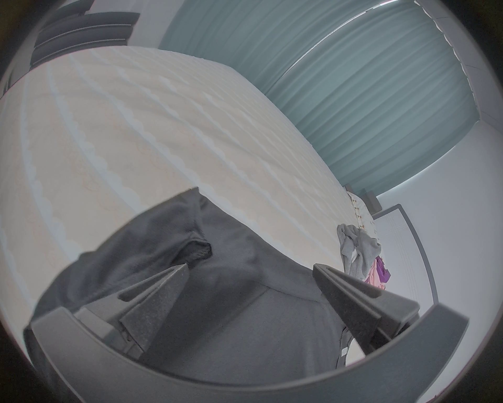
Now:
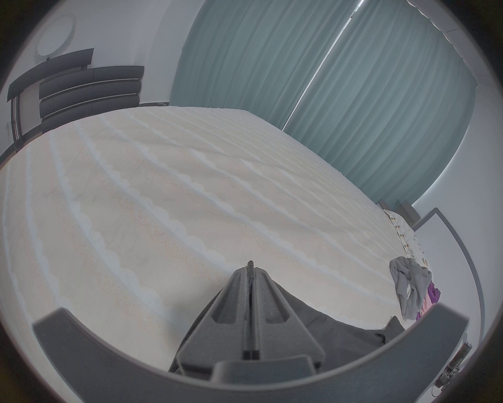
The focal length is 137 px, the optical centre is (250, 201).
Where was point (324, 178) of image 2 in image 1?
[289, 137]
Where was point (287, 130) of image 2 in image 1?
[269, 96]
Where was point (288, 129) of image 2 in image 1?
[271, 95]
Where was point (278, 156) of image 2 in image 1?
[245, 104]
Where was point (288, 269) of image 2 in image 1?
[211, 165]
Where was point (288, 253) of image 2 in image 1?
[217, 156]
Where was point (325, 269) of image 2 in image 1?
[255, 185]
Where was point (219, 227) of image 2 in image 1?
[160, 121]
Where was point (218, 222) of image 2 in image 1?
[160, 118]
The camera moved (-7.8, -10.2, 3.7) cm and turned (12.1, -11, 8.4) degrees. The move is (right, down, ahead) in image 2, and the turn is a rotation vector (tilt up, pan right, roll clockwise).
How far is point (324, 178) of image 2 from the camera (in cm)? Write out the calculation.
Match in image 1: (289, 137)
Lens distortion: too large to triangulate
Depth ~ 59.6 cm
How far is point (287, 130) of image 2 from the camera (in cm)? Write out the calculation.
Match in image 1: (269, 96)
Lens distortion: too large to triangulate
Depth ~ 123.3 cm
